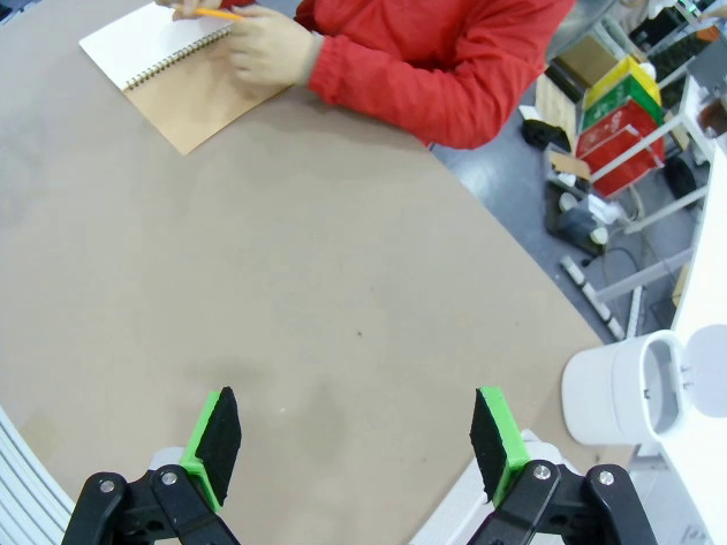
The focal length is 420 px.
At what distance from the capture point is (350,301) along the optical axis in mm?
448

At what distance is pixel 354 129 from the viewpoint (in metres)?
0.519

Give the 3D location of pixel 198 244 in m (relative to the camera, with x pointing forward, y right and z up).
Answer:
(0.415, -0.172, 0.029)

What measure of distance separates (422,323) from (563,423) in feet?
0.802

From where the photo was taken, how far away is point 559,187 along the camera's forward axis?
6.048 feet

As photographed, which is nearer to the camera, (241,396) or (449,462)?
(241,396)

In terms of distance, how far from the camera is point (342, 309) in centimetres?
44.2

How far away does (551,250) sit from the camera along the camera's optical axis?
5.745 ft

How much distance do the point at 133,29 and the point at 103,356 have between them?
17.78 inches

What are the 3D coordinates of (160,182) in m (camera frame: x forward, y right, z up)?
(0.421, -0.224, 0.100)

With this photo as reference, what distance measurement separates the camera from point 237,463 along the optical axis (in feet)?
1.185

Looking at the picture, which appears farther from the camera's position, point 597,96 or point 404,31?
point 597,96

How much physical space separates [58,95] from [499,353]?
65.6cm

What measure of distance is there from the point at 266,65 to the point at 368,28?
184mm

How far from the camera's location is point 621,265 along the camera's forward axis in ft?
6.240

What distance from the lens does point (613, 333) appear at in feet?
5.618

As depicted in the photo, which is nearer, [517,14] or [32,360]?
[32,360]

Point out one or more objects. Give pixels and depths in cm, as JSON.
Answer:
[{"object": "notebook", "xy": [180, 65], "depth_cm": 47.1}]
